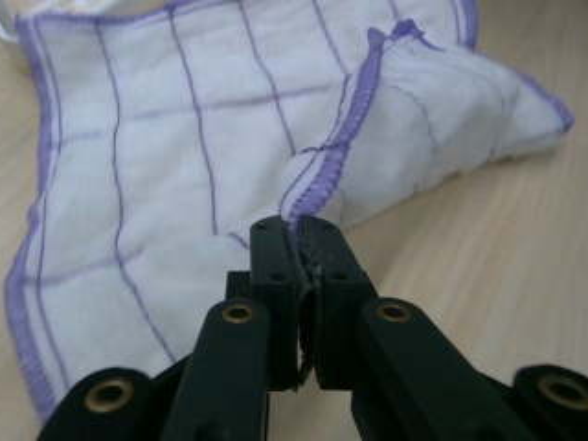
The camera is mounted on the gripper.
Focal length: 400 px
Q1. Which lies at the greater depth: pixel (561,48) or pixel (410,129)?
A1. The farther one is pixel (561,48).

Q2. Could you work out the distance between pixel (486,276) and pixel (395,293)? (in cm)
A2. I get 3.9 centimeters.

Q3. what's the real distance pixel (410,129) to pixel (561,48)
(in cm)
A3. I'd say 17.2 centimeters.

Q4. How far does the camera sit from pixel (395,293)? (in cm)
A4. 16.7 centimeters, roughly.

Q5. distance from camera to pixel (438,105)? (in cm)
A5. About 17.6 centimeters.

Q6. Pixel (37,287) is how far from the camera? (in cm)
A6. It's 15.6 centimeters away.

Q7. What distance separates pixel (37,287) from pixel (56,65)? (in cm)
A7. It comes to 14.4 centimeters.

